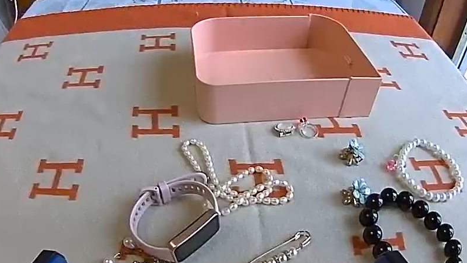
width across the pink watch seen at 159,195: 70 mm
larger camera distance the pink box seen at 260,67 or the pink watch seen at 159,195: the pink box
